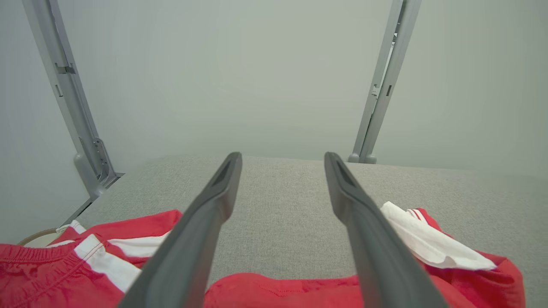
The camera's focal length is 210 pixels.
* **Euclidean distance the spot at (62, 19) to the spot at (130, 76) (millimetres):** 241
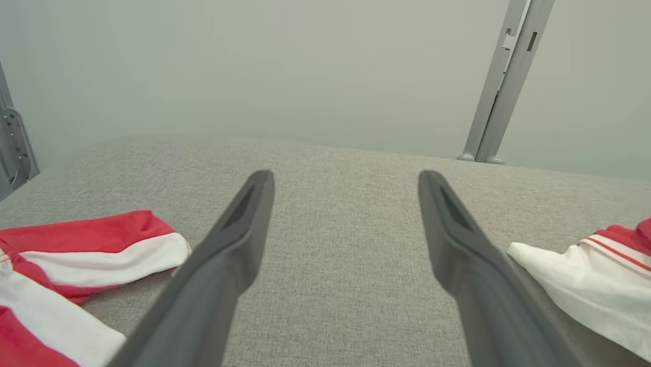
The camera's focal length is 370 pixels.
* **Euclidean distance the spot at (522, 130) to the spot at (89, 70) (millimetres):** 892
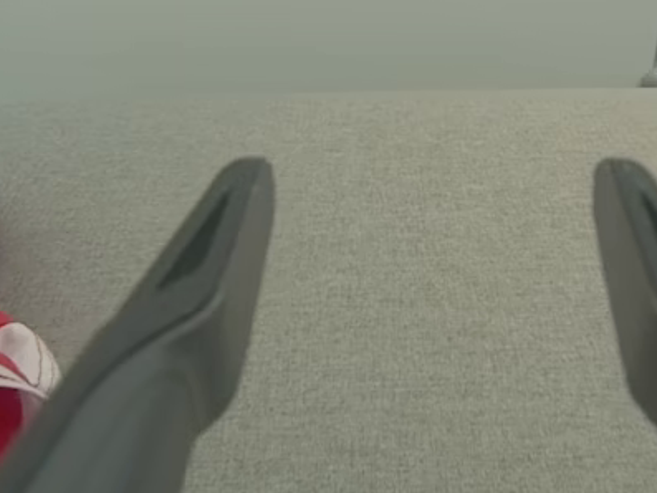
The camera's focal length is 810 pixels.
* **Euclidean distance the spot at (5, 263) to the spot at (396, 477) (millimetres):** 198
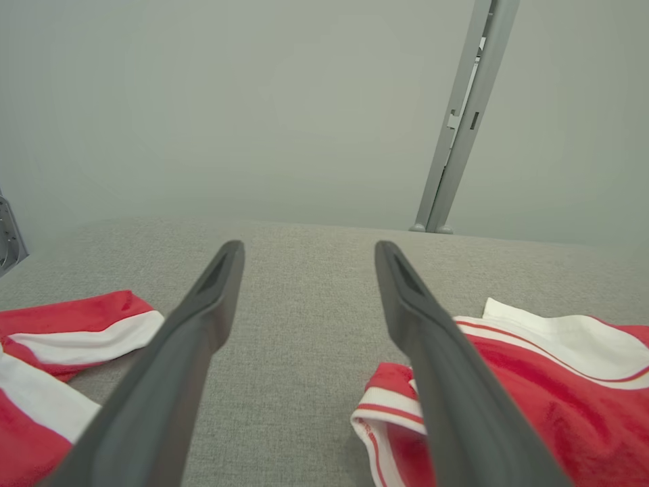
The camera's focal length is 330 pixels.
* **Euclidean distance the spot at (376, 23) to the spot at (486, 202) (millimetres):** 455
